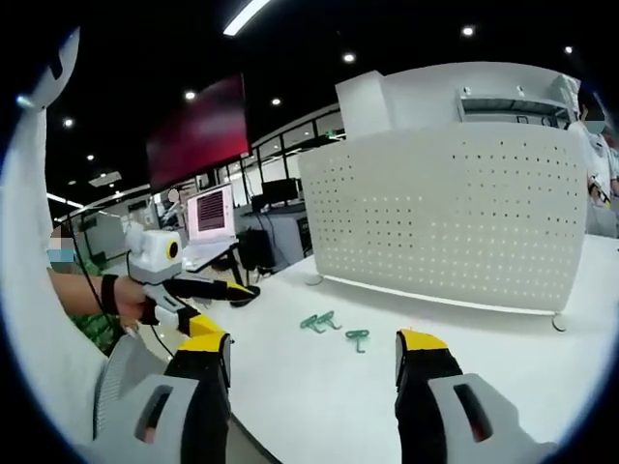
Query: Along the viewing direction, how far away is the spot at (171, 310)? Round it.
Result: ~17cm.
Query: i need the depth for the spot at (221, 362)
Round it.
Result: ~8cm.
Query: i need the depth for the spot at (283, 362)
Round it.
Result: ~31cm.
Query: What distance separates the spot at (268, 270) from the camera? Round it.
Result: ~256cm.
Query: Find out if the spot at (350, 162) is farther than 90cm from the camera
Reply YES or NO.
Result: NO.
